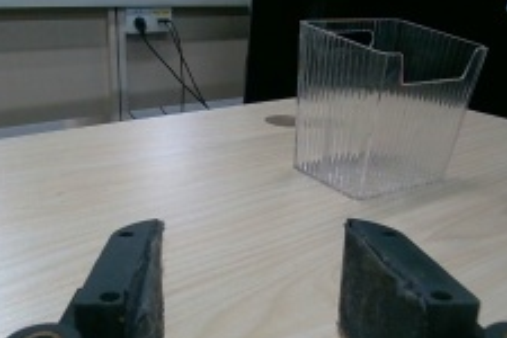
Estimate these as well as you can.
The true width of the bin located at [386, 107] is 12 cm.
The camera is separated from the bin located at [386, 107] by 32 cm.
